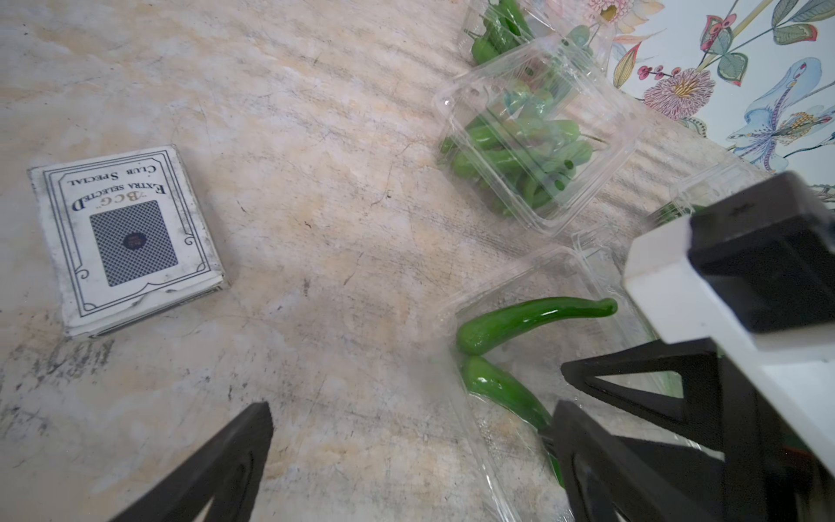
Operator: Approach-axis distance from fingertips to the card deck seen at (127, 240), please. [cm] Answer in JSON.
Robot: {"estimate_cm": 7.6}
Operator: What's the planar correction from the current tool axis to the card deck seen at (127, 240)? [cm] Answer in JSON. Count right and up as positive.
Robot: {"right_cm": -14.8, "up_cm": 2.6}
